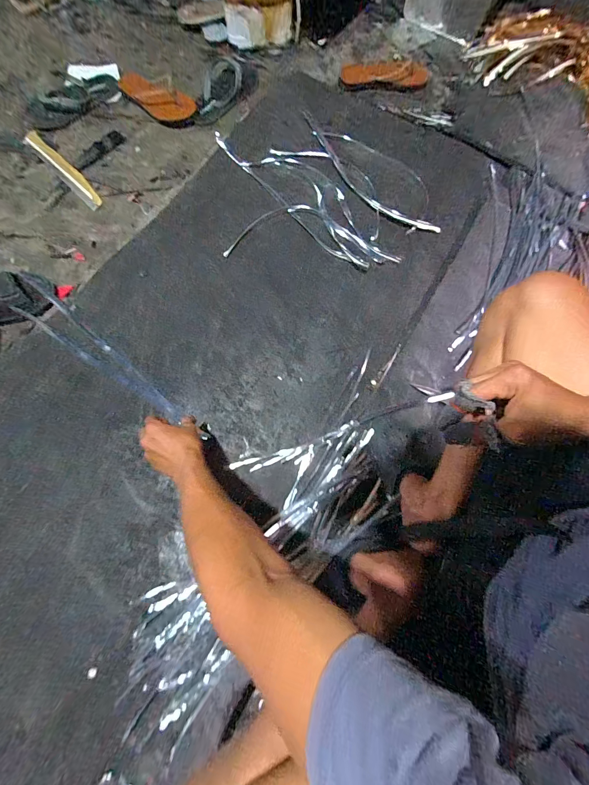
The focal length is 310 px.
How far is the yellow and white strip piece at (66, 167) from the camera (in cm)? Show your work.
Edge pixels: (27, 132), (101, 206)
Physical size ≈ 27.5 cm
Size in pixels = √((101 − 27)² + (206 − 132)²) = 105 px
Distance = focal length × physical size ÷ size in pixels = 310 × 27.5 ÷ 105 = 81.2 cm
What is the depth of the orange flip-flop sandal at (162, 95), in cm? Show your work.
Edge pixels: (120, 78), (192, 117)
Physical size ≈ 22.4 cm
Size in pixels = √((192 − 120)² + (117 − 78)²) = 82 px
Distance = focal length × physical size ÷ size in pixels = 310 × 22.4 ÷ 82 = 84.7 cm
